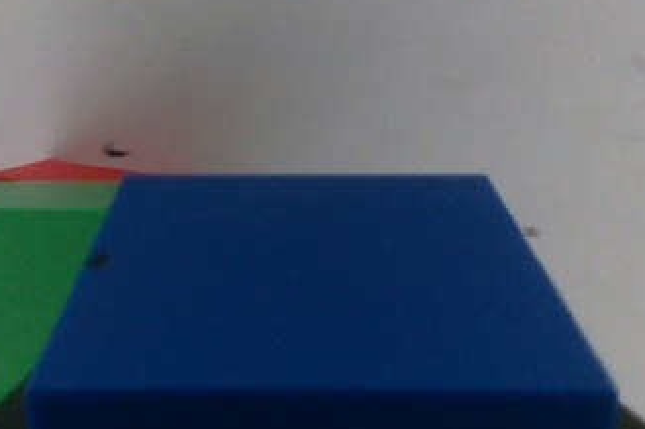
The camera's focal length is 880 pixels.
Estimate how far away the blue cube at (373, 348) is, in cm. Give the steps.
Physical size ≈ 5.1 cm
Edges: (46, 348), (591, 348)
Size in pixels = 591 - 46 = 545 px
Distance = focal length · physical size / size in pixels = 880 · 5.1 / 545 = 8.2 cm
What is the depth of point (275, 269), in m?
0.100
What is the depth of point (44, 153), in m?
0.282
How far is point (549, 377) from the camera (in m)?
0.079
